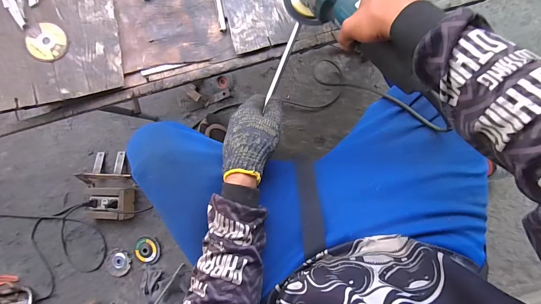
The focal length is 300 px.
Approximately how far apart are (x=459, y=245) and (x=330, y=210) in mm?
173

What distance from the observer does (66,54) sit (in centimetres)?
54.2

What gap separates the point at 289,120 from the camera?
3.014ft

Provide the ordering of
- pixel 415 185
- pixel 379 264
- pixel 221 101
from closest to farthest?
pixel 379 264, pixel 415 185, pixel 221 101

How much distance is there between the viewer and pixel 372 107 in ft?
1.732

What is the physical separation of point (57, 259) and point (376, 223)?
1024 mm

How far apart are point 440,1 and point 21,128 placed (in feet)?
2.578

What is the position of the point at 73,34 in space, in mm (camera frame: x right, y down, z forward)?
(-355, -211, 541)

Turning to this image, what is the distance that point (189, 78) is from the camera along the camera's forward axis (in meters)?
0.550

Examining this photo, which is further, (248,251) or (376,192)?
(376,192)

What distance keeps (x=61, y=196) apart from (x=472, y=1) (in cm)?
118.7

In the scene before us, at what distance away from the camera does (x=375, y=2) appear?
0.343 meters

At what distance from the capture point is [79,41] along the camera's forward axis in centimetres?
54.2

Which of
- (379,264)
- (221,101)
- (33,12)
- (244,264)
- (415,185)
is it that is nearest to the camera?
(379,264)

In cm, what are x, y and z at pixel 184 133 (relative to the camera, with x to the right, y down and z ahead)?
(-13.3, -2.9, 46.4)

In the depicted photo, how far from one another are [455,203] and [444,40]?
9.49 inches

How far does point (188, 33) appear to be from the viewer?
0.552 m

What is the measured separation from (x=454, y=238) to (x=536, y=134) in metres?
0.213

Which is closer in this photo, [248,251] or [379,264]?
[379,264]

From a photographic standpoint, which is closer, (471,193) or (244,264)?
(244,264)

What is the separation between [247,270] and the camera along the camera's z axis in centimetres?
38.5

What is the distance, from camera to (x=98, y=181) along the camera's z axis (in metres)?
0.974

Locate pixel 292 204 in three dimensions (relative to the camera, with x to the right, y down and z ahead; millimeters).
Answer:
(34, 79, 452)
